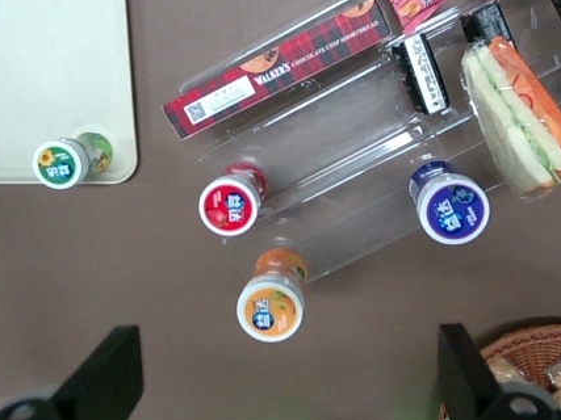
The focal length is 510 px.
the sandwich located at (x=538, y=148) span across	6 centimeters
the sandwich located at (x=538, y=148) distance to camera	38 centimeters
